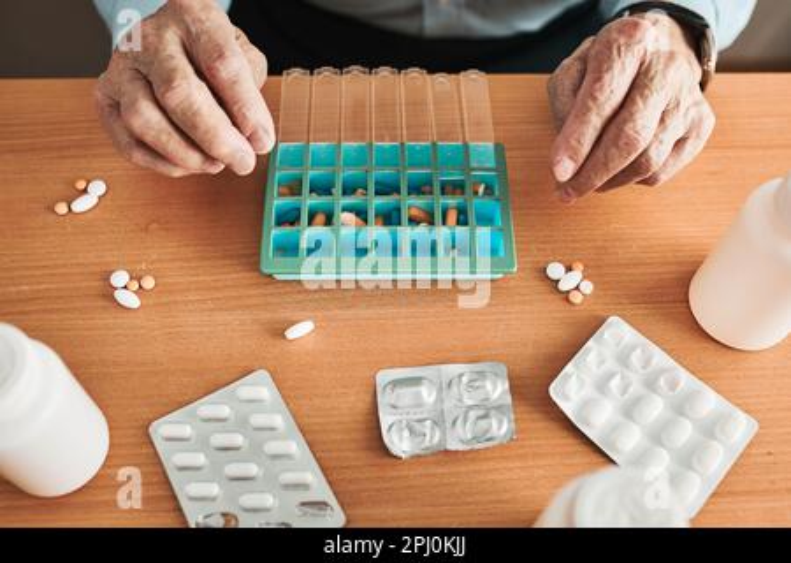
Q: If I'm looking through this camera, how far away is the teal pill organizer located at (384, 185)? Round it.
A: 76 cm.
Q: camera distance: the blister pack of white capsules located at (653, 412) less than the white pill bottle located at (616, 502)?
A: No.
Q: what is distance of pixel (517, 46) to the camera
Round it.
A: 94 cm.
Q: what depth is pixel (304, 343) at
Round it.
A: 70 cm.
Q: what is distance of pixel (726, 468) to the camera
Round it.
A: 66 cm.
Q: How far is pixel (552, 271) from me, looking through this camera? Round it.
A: 73 cm.
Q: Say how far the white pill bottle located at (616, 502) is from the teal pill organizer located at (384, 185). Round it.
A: 28 cm.
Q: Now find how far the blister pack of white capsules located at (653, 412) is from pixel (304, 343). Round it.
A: 20 cm.
